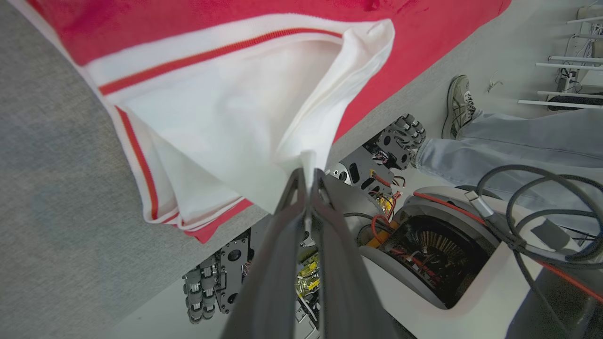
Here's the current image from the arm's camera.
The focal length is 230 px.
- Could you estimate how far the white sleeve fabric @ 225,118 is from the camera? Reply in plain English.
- The camera is 130 mm from the white sleeve fabric @ 225,118.
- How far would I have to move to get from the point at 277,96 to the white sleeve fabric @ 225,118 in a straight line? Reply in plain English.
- About 34 mm apart.
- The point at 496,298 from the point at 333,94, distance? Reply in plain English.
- Just about 235 mm.
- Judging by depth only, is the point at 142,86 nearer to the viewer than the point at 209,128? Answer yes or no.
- Yes
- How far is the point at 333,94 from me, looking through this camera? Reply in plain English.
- I'd say 128 mm.
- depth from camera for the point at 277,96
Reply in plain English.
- Depth: 142 mm.
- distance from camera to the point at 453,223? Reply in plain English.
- It's 298 mm away.
